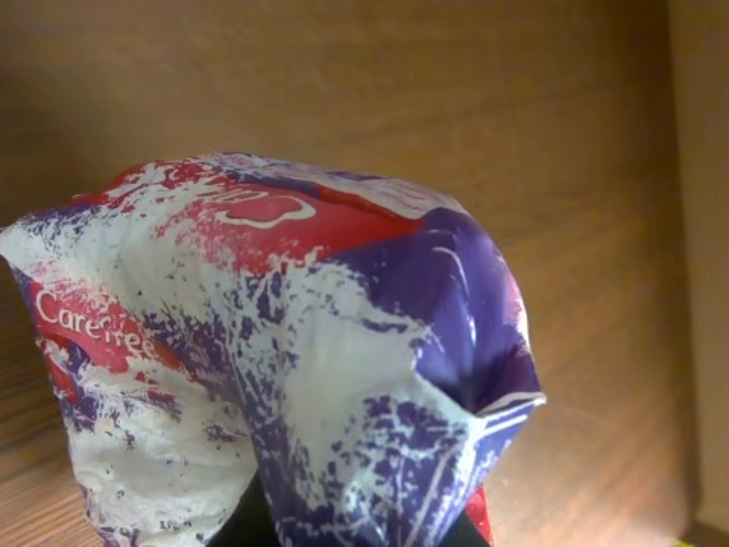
In the real scene, the spot at (562, 195) and the spot at (257, 152) are separated by 24.1 centimetres, point to point.
With the spot at (257, 152) set to zero depth, the spot at (571, 96) sits at 15.0 centimetres.
Between the spot at (562, 195) and the spot at (88, 125), the one that comes first in depth is the spot at (88, 125).
